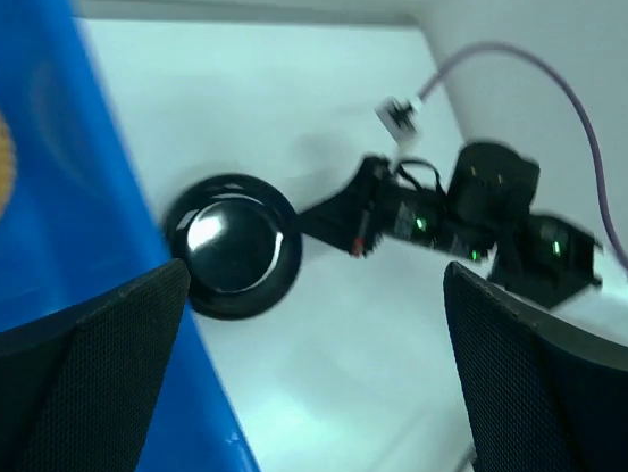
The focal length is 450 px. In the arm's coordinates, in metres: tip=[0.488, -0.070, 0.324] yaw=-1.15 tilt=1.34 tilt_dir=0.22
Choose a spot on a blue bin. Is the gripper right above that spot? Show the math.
Blue bin: pixel (76, 233)
Spot straight below the gripper: (79, 340)
Offset right in the image ≈ -0.031 m
Offset up in the image ≈ 0.069 m
Image right, in the arm's axes = (cos(yaw), sin(yaw)) = (cos(-1.15), sin(-1.15)) = (0.408, -0.913)
Image up, in the arm's axes = (-sin(yaw), cos(yaw)) = (0.913, 0.408)
Move = offset right · image right + offset up · image up = -0.031 · (0.408, -0.913) + 0.069 · (0.913, 0.408) = (0.050, 0.056) m
Target = tip + move = (0.488, -0.070) + (0.050, 0.056) = (0.538, -0.014) m
Distance to move = √(0.050² + 0.056²) = 0.075 m
Lined up (within 0.02 m)? 0.075 ≥ 0.02, so no
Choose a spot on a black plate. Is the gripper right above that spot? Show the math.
Black plate: pixel (231, 225)
Spot straight below the gripper: (79, 340)
Offset right in the image ≈ 0.115 m
Offset up in the image ≈ 0.124 m
Image right, in the arm's axes = (cos(yaw), sin(yaw)) = (cos(-1.15), sin(-1.15)) = (0.408, -0.913)
Image up, in the arm's axes = (-sin(yaw), cos(yaw)) = (0.913, 0.408)
Move = offset right · image right + offset up · image up = 0.115 · (0.408, -0.913) + 0.124 · (0.913, 0.408) = (0.160, -0.054) m
Target = tip + move = (0.488, -0.070) + (0.160, -0.054) = (0.648, -0.124) m
Distance to move = √(0.160² + (-0.054)²) = 0.169 m
Lined up (within 0.02 m)? 0.169 ≥ 0.02, so no
